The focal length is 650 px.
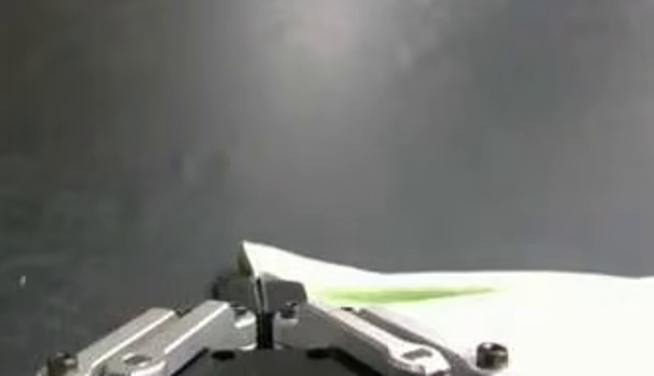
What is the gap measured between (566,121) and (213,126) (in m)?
0.204

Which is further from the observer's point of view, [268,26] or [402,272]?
[268,26]

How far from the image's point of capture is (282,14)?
0.407 metres

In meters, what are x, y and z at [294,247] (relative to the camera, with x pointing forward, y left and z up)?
(0.261, 0.014, -0.023)

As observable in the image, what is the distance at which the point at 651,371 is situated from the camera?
23.5 centimetres

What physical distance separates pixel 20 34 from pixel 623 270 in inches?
12.42

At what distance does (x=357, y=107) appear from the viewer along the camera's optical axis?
0.348m

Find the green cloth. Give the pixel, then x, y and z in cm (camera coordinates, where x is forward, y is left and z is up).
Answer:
(627, 351), at (24.1, -10.0, -5.5)

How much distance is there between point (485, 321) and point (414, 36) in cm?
21.9

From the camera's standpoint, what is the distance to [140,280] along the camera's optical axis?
22.8 cm

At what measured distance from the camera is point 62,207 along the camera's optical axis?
0.802 feet

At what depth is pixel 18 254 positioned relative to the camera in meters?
0.222

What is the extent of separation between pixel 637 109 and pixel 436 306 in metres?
0.228

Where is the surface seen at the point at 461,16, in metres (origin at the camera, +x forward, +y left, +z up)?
(0.463, -0.093, 0.121)

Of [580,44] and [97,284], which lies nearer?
[97,284]

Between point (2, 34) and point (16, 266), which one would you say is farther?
point (2, 34)

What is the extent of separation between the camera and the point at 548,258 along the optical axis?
29.4 cm

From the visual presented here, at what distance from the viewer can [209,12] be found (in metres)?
0.389
